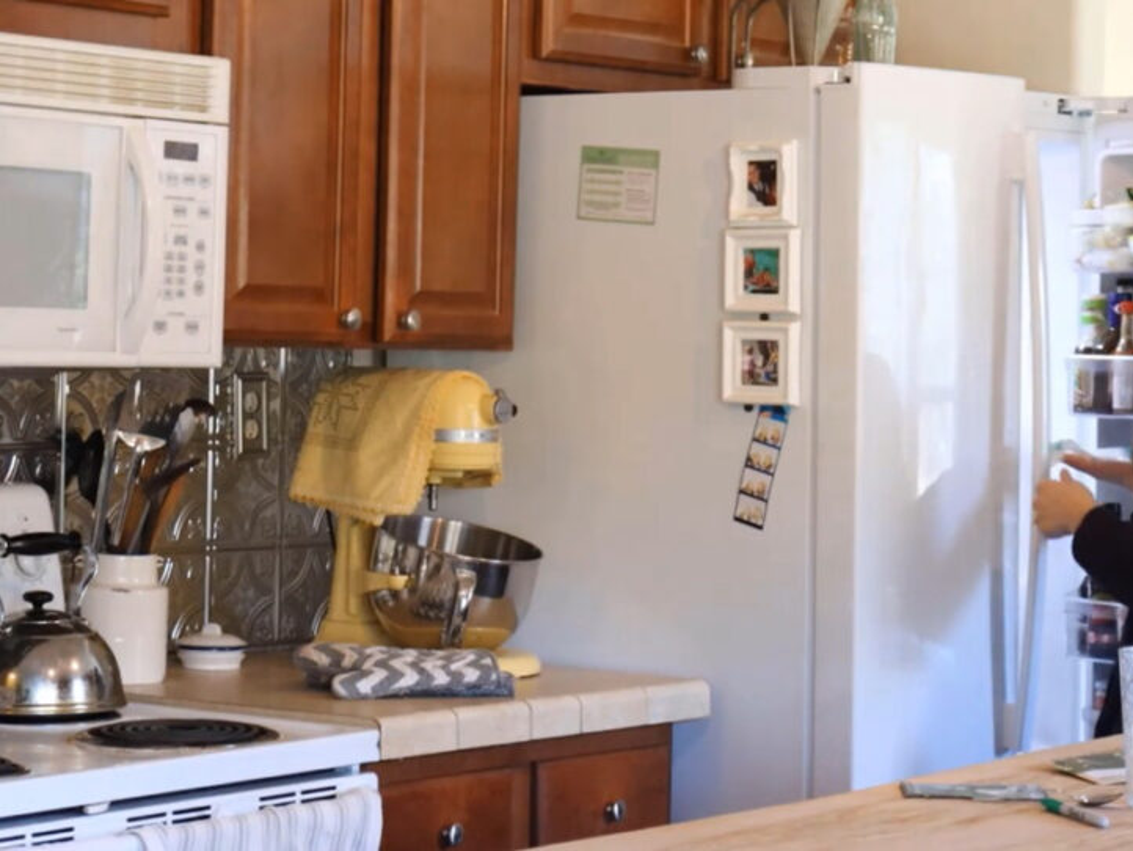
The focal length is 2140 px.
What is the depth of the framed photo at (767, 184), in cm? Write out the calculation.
Edge pixels: (763, 143), (763, 226)
True size ≈ 13.1 cm
Size in pixels = 226 - 143 = 83 px
Depth = focal length × true size / size in pixels = 2140 × 13.1 / 83 = 337.8 cm
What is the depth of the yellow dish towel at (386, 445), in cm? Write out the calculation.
Edge pixels: (298, 448), (501, 448)
True size ≈ 32.7 cm
Size in pixels = 501 - 298 = 203 px
Depth = focal length × true size / size in pixels = 2140 × 32.7 / 203 = 344.7 cm
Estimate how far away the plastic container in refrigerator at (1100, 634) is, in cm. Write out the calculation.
Edge pixels: (1096, 598), (1096, 662)
True size ≈ 10.7 cm
Size in pixels = 662 - 598 = 64 px
Depth = focal length × true size / size in pixels = 2140 × 10.7 / 64 = 357.8 cm
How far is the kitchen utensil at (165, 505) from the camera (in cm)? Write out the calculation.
Edge pixels: (188, 459), (142, 554)
True size ≈ 16.1 cm
Size in pixels = √((188 - 142)² + (554 - 459)²) = 106 px
Depth = focal length × true size / size in pixels = 2140 × 16.1 / 106 = 325.0 cm
